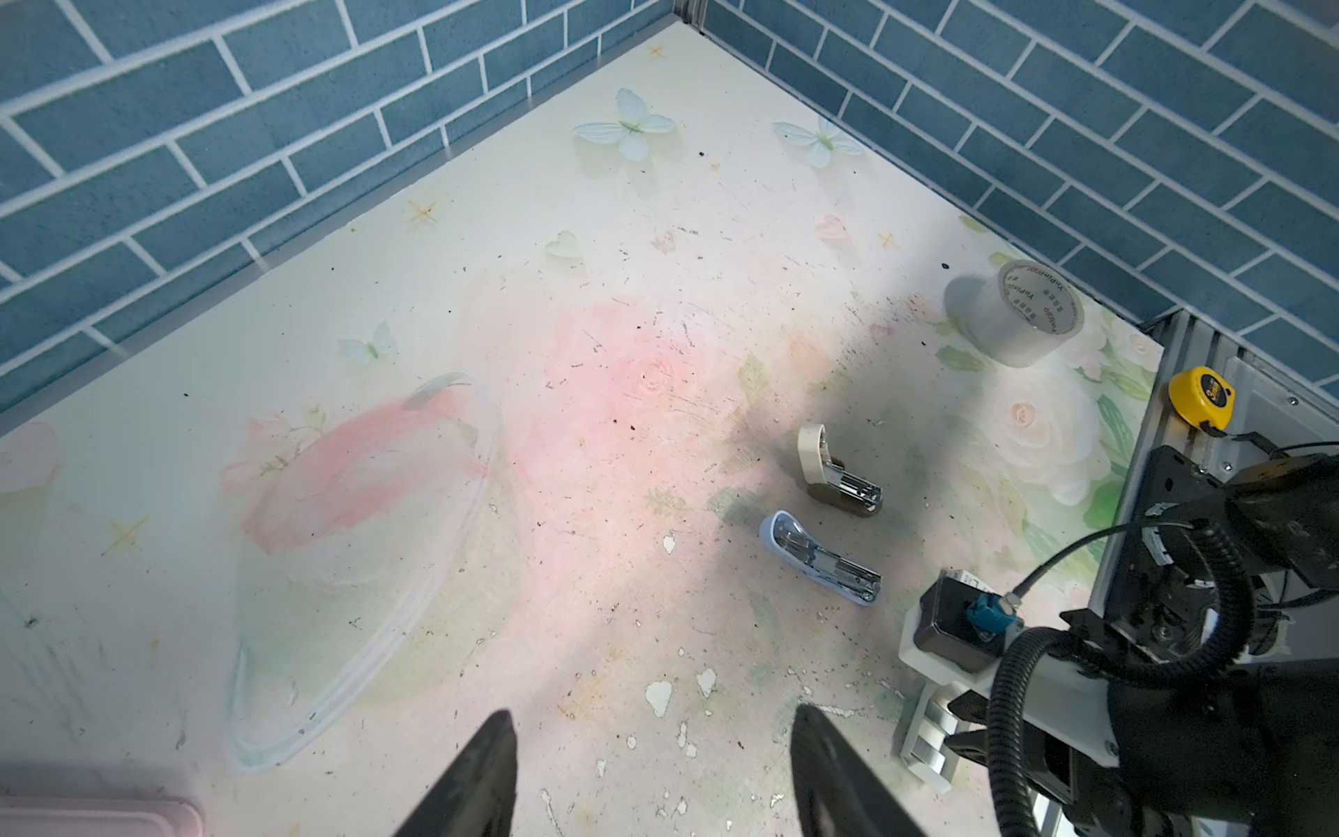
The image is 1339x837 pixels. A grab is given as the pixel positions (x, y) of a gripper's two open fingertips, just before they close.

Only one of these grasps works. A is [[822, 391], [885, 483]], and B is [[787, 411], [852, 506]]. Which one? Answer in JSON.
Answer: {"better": "B", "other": "misses"}

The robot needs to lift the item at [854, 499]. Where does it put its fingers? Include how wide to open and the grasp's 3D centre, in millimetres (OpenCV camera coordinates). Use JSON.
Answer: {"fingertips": [[814, 501], [838, 454]], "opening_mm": 48, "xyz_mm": [144, 17, 388]}

